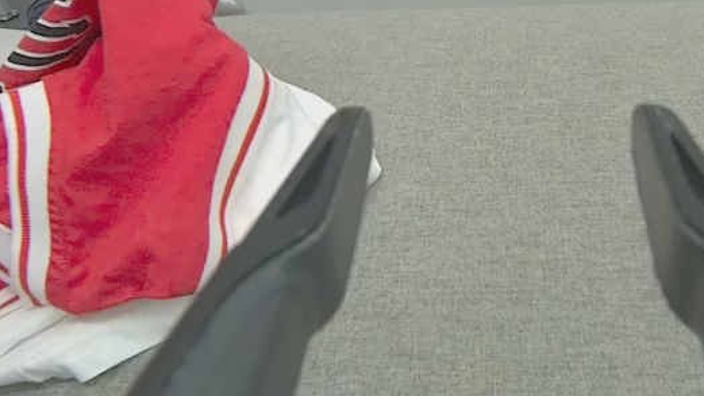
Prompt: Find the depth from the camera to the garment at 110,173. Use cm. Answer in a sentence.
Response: Relative to the camera, the garment at 110,173 sits at a depth of 26.3 cm.

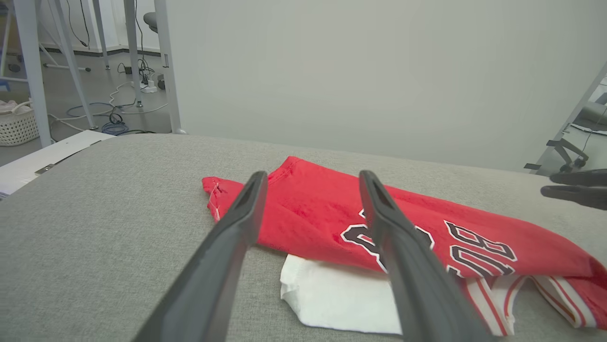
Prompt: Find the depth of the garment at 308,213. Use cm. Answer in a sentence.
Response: Relative to the camera, the garment at 308,213 sits at a depth of 25.8 cm.

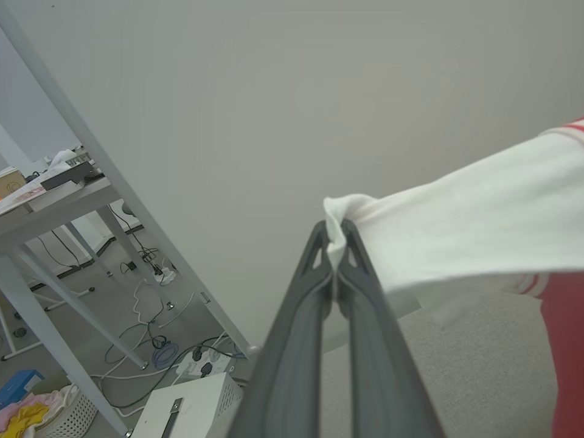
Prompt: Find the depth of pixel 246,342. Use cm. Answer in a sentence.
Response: Relative to the camera, pixel 246,342 sits at a depth of 77.4 cm.

